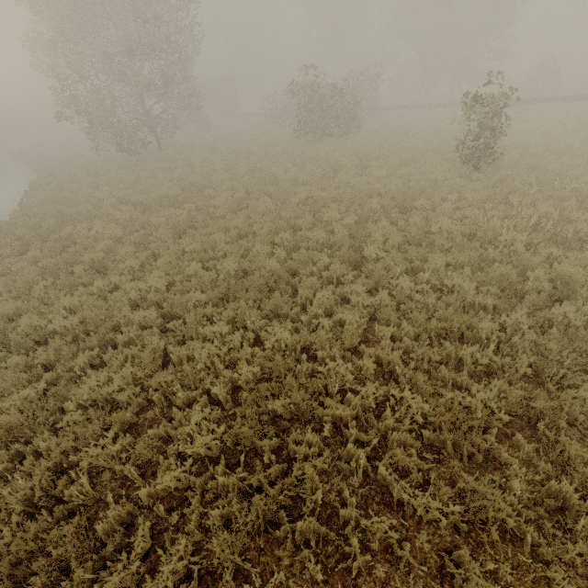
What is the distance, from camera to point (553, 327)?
5.48m

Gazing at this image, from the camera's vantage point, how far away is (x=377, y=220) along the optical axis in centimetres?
1005

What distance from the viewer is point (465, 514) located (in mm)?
3381

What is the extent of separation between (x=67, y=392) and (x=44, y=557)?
2.92 m

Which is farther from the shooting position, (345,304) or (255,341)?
(345,304)

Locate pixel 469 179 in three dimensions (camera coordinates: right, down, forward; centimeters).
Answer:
(698, -454, 1166)

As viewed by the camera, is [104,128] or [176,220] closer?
[176,220]

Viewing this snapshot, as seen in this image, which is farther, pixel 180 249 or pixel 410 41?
pixel 410 41

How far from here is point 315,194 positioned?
11750mm

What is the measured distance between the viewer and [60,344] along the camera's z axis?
6.08 meters

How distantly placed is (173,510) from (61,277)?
7.73 meters

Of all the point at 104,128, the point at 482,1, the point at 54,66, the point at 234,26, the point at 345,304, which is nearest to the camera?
the point at 345,304

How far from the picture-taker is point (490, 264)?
7.45 meters

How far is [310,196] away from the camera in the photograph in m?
12.8

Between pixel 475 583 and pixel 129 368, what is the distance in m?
5.68

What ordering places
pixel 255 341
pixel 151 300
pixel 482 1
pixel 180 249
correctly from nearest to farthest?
pixel 255 341 → pixel 151 300 → pixel 180 249 → pixel 482 1

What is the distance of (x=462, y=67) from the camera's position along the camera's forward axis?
29.8 metres

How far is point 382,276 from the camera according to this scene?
7039mm

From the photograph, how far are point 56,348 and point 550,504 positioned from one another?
8.40m

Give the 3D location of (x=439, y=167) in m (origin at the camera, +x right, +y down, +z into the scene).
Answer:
(6.31, -5.48, 12.74)

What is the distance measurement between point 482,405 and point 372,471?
1.81 m

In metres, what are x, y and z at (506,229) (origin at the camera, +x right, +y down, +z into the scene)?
(5.53, -1.69, 7.65)
